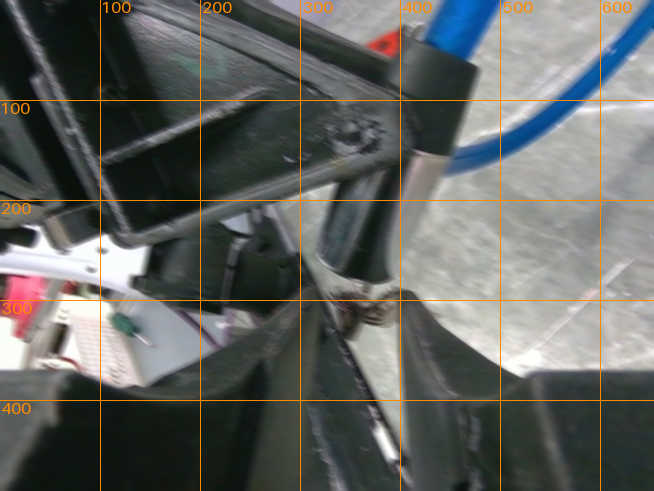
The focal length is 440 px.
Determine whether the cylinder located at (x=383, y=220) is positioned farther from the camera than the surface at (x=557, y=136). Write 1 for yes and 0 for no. 0
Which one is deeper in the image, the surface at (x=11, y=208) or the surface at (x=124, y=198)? The surface at (x=11, y=208)
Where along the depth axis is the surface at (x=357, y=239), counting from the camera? About 11.1 cm
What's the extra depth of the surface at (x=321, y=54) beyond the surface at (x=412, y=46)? About 2.6 cm
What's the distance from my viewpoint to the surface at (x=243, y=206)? About 11.6 cm
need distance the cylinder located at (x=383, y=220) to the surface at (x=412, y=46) About 4.0 cm
